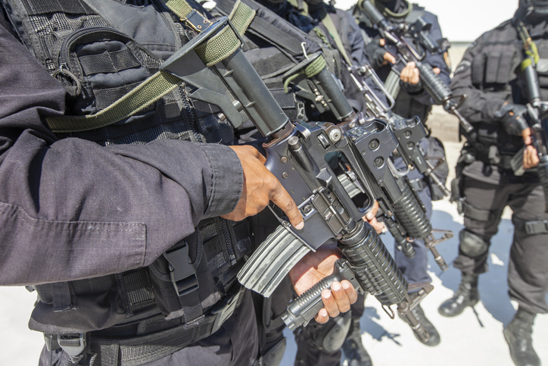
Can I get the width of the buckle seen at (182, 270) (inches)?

1.6 inches

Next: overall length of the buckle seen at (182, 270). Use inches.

2.9 inches

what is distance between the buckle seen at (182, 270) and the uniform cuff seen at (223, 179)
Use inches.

6.6 inches

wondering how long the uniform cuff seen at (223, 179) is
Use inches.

4.1 inches

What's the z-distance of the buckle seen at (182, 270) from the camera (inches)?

25.1 inches

